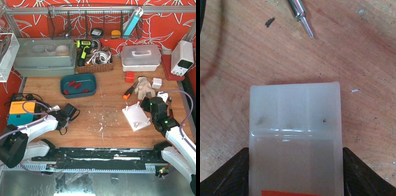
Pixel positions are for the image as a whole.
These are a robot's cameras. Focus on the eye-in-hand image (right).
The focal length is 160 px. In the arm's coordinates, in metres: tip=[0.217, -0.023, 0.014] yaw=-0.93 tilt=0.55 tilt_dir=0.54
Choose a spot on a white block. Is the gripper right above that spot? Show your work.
White block: at (295, 114)
Where the gripper would land: (295, 155)
Gap right in the image ≈ -0.001 m
Gap up in the image ≈ 0.024 m
Image right, in the arm's axes = (cos(yaw), sin(yaw)) = (cos(-0.93), sin(-0.93)) = (0.598, -0.802)
Image up, in the arm's axes = (-sin(yaw), cos(yaw)) = (0.802, 0.598)
Move = gap right × image right + gap up × image up = -0.001 × (0.598, -0.802) + 0.024 × (0.802, 0.598) = (0.019, 0.015) m
New position = tip + move = (0.217, -0.023) + (0.019, 0.015) = (0.236, -0.008) m
Length of the move = √(0.019² + 0.015²) = 0.024 m
Lined up (within 0.02 m)? 0.024 ≥ 0.02, so no
